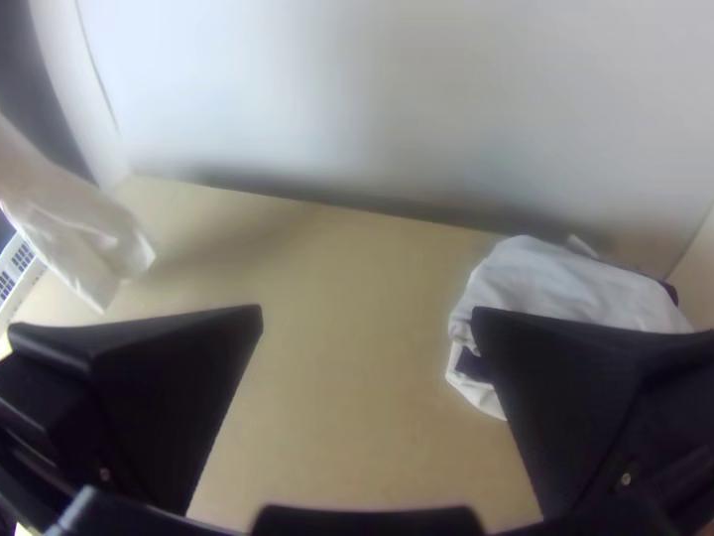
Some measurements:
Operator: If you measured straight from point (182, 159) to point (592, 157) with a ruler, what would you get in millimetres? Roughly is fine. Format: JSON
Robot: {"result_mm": 1130}
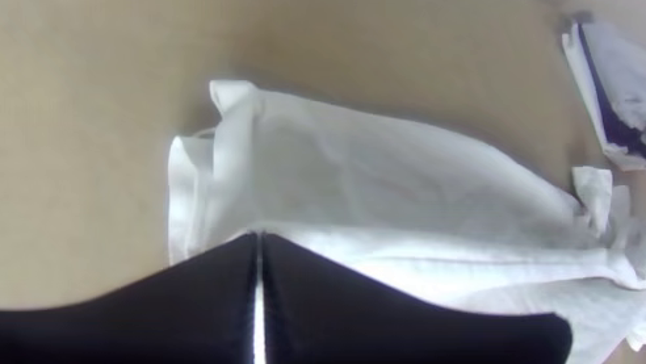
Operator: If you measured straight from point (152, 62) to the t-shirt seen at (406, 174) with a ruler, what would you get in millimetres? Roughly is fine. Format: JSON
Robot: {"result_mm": 172}
